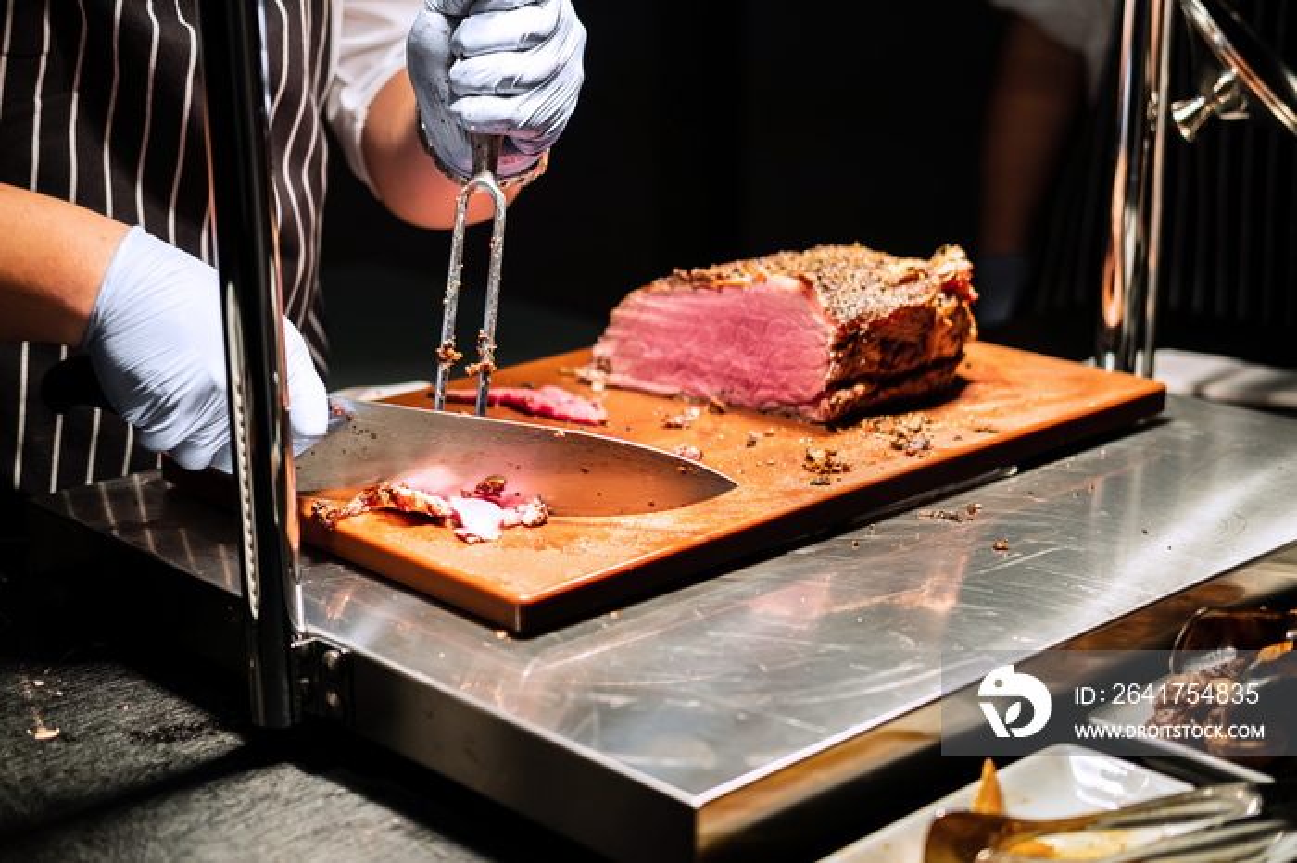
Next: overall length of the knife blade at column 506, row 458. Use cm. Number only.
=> 23.0
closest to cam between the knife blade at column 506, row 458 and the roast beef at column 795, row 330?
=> knife blade
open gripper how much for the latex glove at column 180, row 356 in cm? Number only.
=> 9.8
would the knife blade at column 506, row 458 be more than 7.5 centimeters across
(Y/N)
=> N
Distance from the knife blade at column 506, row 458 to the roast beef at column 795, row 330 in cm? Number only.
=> 28.6
